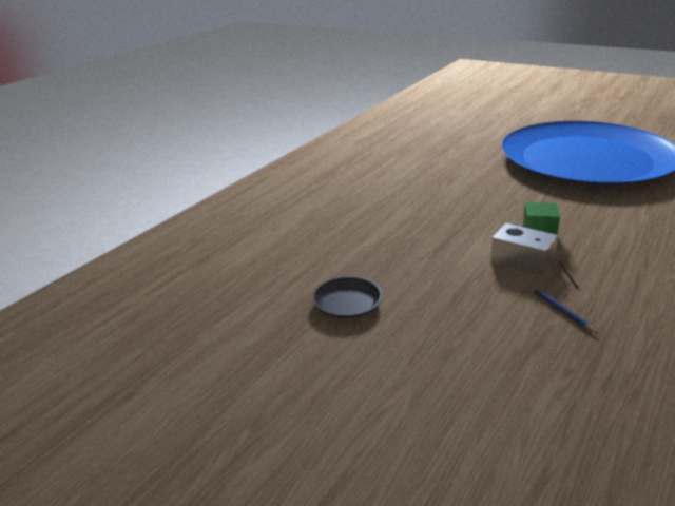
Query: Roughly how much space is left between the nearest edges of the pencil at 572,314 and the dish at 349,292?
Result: roughly 173 mm
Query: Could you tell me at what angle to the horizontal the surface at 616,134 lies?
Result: roughly 22°
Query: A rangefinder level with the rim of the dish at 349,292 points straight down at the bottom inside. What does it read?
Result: roughly 9 mm
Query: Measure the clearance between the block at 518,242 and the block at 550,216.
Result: roughly 23 mm
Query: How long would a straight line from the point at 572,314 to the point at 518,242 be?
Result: roughly 116 mm
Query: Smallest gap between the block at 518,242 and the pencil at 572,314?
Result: roughly 38 mm
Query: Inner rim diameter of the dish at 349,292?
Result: roughly 74 mm
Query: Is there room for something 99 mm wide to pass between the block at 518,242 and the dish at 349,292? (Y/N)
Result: Y
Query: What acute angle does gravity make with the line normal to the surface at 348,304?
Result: roughly 0°
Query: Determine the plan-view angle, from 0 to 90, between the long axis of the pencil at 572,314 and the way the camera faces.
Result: roughly 24°
